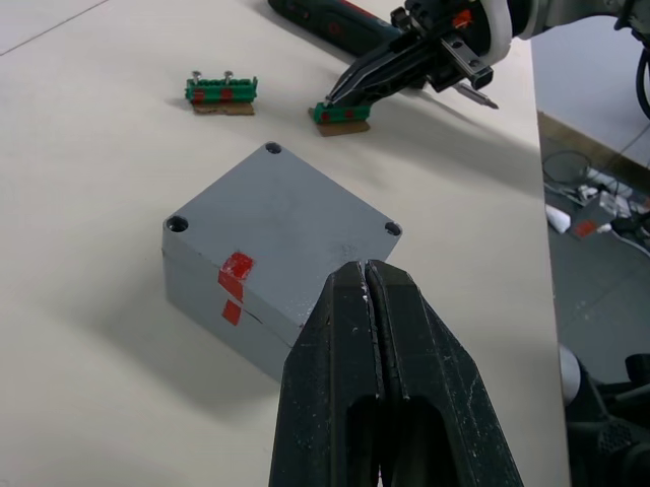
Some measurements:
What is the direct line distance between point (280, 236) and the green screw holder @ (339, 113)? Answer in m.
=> 0.162 metres
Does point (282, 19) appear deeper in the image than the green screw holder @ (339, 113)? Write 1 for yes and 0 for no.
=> 1
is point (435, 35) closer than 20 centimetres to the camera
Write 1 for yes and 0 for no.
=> 0
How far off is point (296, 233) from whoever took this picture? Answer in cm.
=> 16.2 centimetres
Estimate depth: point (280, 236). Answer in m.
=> 0.159 metres
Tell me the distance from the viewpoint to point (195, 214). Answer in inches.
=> 6.0 inches
